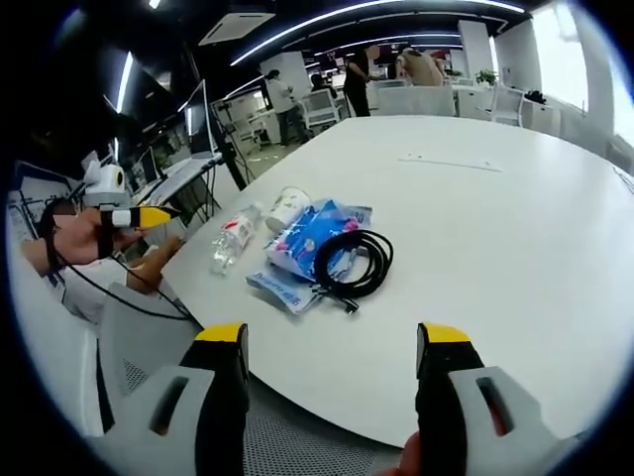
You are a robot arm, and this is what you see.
In real life, the paper cup at (293, 200) is about 92 millimeters long.
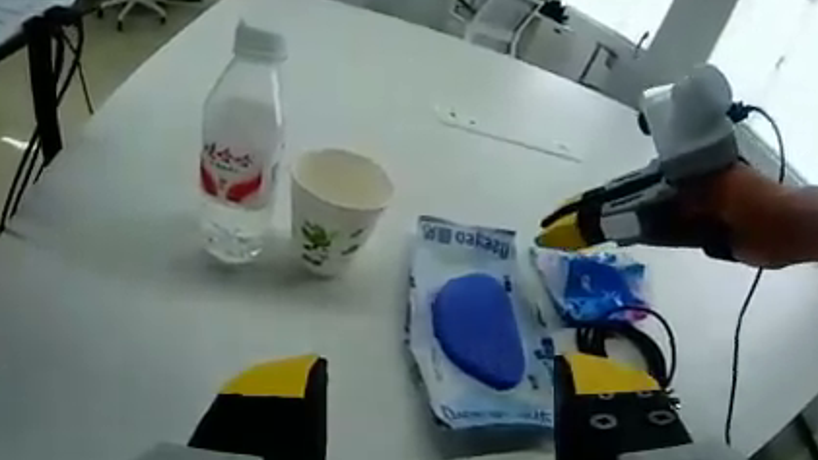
In real life, the white paper cup at (340, 189) is about 90 millimeters long.
